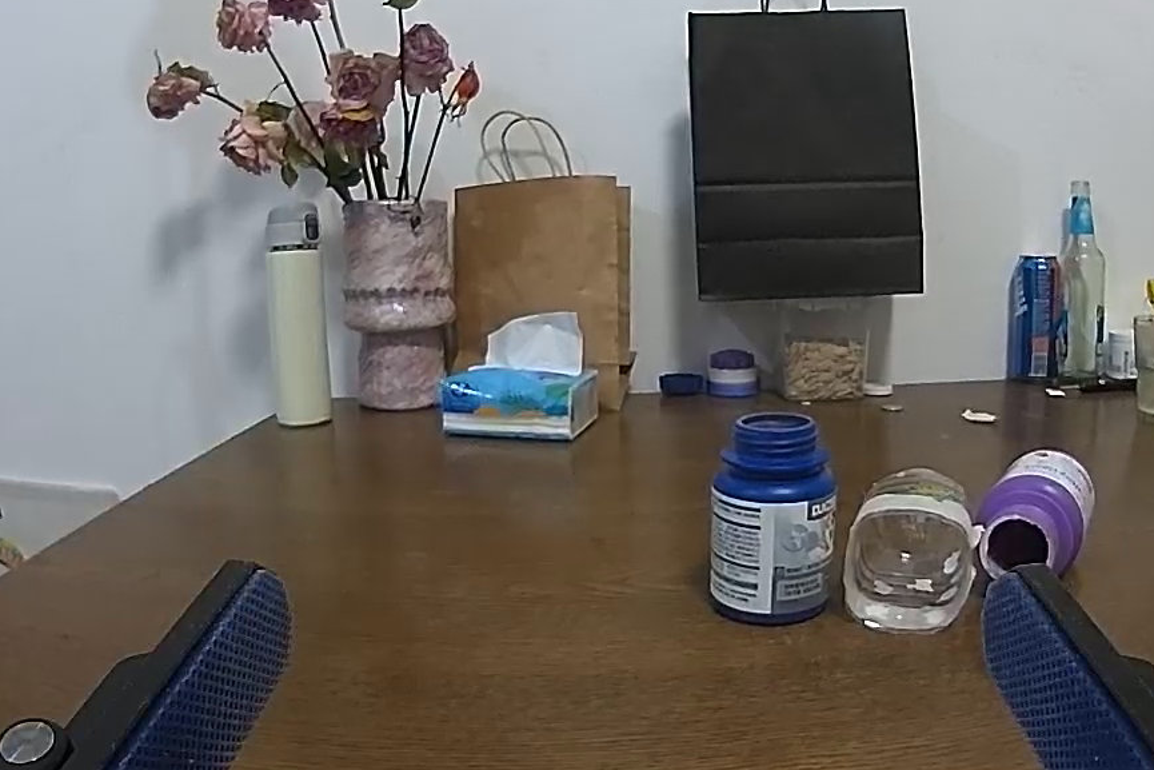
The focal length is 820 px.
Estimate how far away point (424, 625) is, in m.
0.391
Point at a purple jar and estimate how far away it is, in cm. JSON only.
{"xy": [1035, 513], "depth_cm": 37.9}
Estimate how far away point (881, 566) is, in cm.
38.3
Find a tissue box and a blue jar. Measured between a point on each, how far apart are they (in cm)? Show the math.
Tissue box: pixel (494, 398), depth: about 77.0 cm
Blue jar: pixel (775, 494), depth: about 37.6 cm
Offset across the image: about 19.8 cm
Depth offset = 77.0 - 37.6 = 39.4 cm
Distance = sqrt(offset across the image^2 + depth offset^2) = sqrt(19.8^2 + 39.4^2) = 44.1 cm
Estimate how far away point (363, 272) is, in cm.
88.2
